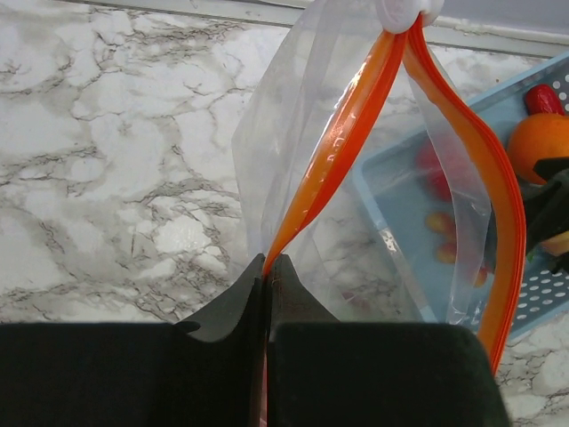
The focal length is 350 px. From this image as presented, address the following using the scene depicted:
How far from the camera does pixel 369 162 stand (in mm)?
379

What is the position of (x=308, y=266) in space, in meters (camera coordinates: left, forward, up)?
(-0.022, 0.385, -0.053)

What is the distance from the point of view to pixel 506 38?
42.2cm

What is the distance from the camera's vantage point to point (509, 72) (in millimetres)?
415

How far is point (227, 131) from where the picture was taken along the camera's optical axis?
15.31 inches

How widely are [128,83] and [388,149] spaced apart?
11.63 inches

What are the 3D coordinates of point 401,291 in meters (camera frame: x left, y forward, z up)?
(-0.127, 0.390, -0.082)

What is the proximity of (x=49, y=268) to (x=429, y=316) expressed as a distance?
387 millimetres

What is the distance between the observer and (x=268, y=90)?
0.390 meters

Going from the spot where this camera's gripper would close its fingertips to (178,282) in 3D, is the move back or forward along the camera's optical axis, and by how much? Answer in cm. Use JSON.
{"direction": "forward", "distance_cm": 22.7}

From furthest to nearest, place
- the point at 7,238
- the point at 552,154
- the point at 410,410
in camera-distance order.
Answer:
the point at 7,238
the point at 552,154
the point at 410,410

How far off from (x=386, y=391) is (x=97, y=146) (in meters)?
0.422

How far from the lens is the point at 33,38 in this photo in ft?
1.251

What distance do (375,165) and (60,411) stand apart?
0.388 meters

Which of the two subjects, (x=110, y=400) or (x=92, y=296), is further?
(x=92, y=296)

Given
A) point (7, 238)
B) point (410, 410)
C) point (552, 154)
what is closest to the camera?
point (410, 410)

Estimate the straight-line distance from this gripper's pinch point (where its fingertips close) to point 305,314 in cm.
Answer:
6.8

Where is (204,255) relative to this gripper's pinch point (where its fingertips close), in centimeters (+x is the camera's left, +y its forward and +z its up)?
(8.4, 23.0, -2.2)

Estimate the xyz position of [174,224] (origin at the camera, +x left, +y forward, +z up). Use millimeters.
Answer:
(123, 379, -7)

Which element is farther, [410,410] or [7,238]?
[7,238]

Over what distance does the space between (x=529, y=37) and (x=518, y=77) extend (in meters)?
0.154

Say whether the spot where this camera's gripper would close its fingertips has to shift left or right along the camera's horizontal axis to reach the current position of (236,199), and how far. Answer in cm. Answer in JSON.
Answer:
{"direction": "left", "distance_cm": 5.0}

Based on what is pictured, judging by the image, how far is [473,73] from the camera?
0.412 m

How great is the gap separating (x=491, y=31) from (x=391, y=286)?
335mm

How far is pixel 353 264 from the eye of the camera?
38.9 centimetres

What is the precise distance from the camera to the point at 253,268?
0.405 feet
